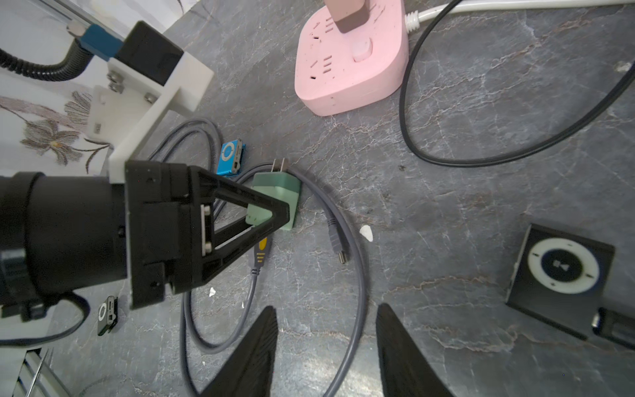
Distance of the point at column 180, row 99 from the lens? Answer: Around 140mm.
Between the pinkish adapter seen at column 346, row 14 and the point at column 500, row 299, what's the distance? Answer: Around 204mm.
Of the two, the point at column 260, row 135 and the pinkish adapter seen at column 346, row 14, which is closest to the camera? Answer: The pinkish adapter seen at column 346, row 14.
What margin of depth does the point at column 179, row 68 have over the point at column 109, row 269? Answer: Around 24mm.
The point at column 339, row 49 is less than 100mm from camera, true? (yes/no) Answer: No.
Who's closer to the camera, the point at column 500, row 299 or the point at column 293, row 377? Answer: The point at column 500, row 299.
